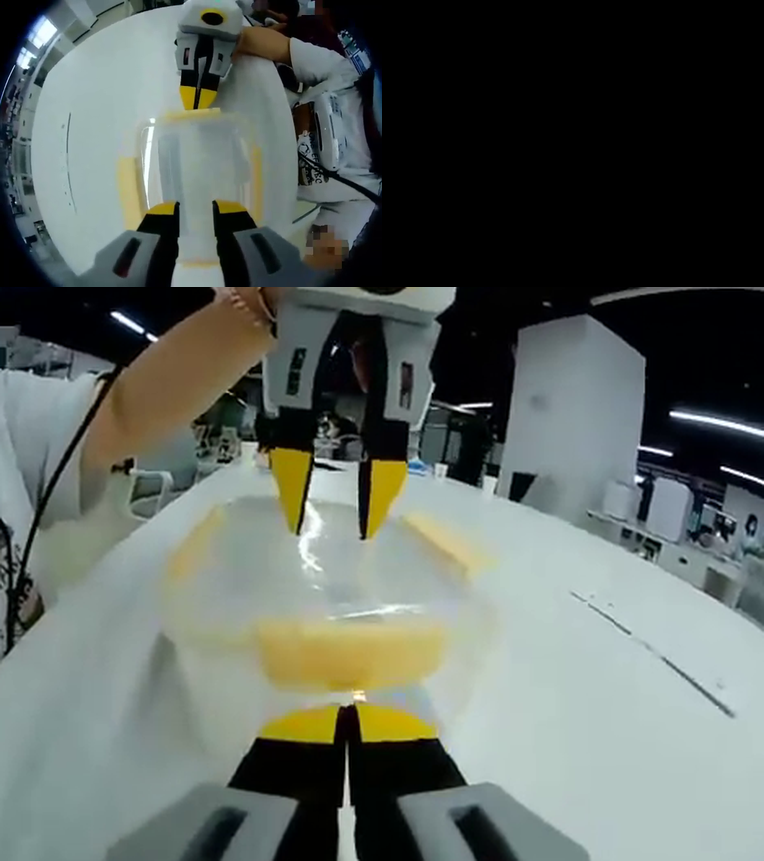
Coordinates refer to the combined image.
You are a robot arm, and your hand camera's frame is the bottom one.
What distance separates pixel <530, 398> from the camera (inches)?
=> 118.9 in from the camera.
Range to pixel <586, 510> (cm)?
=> Roughly 275.4 cm from the viewpoint.
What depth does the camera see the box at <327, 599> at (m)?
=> Somewhere near 0.291 m.
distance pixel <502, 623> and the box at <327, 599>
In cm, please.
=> About 16.3 cm.
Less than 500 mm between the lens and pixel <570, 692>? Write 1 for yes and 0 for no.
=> 1
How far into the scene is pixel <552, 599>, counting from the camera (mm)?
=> Somewhere near 391 mm.
